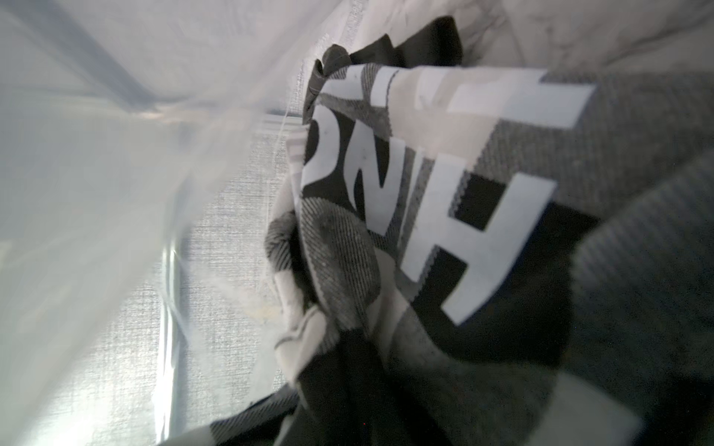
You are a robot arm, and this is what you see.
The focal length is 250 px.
Is it the spot at pixel (195, 52) or the spot at pixel (64, 414) that's closer to the camera? Format: JSON
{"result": "spot at pixel (195, 52)"}

Give me the depth of the spot at pixel (250, 239). (in metres) Format: JSON
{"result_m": 0.713}

From where this photo was taken, how far away is the spot at pixel (187, 382) (metres)? Format: JSON
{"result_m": 0.668}

Work out how far the spot at pixel (194, 320) is from the camera's viewpoint. (in metres) Format: JSON
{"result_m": 0.675}

